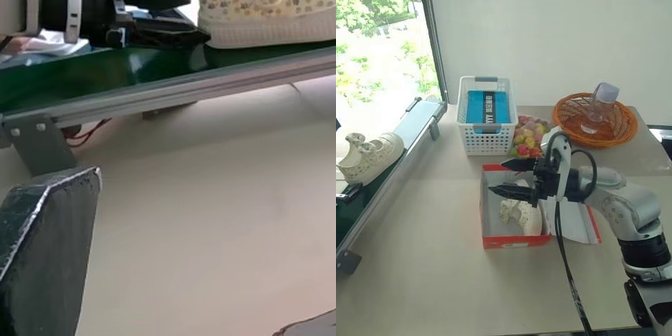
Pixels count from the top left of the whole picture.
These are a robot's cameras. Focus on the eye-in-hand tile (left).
Q: How far apart, point to point, are the spot at pixel (88,207) and the green conveyor belt @ (148,60)?
A: 13.6 inches
Q: How much is the distance from the spot at pixel (278,47) to the spot at pixel (221,302)?
A: 8.4 inches
Q: Work out how far the green conveyor belt @ (148,60) is from the camera's viewpoint.
A: 16.9 inches
